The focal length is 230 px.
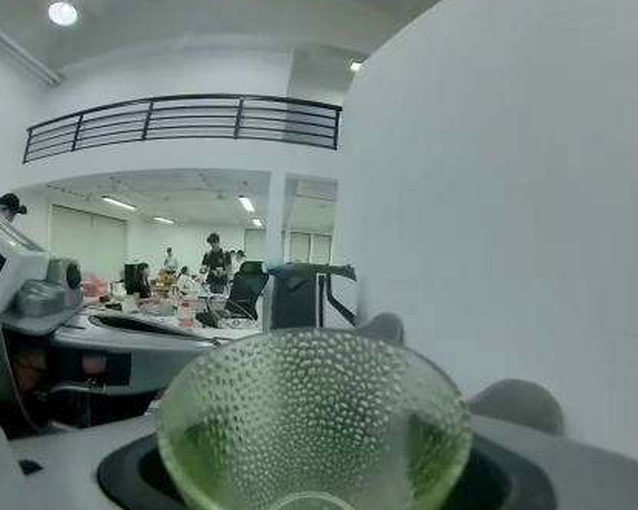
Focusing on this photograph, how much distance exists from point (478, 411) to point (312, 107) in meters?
4.202

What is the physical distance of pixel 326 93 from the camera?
3883 mm

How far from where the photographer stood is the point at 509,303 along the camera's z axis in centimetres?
66.5

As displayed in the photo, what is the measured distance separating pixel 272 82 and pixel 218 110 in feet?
3.419

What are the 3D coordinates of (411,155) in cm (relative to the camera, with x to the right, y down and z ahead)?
(59.6, -66.0, 146.1)

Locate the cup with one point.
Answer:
(312,453)

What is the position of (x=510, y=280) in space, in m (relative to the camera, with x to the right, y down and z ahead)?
(0.655, 0.062, 0.676)

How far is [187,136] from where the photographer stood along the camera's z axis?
10.866 feet

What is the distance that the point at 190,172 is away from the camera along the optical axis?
3446 mm

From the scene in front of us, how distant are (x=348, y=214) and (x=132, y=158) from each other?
11.628ft

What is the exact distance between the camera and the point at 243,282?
8.850 feet

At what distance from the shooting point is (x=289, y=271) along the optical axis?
172.0cm

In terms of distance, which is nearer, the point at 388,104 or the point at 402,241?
the point at 402,241

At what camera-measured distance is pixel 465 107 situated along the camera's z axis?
954mm

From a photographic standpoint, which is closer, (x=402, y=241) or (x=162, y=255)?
(x=402, y=241)

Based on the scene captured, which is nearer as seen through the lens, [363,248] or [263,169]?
[363,248]

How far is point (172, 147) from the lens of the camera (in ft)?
10.616

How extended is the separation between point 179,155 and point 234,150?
2.819 ft
